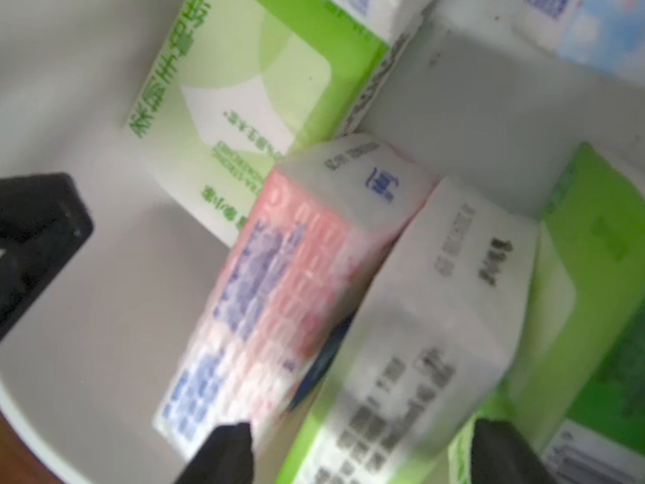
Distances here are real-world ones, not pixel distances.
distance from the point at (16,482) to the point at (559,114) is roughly 279mm
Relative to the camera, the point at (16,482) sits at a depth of 268mm.
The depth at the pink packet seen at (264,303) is 114mm.
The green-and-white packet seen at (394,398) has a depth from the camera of 102mm.
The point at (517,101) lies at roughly 135mm from the camera.
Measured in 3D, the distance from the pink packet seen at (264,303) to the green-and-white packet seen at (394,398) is 32mm.
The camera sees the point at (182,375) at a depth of 129mm.
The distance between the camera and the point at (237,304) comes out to 116mm.
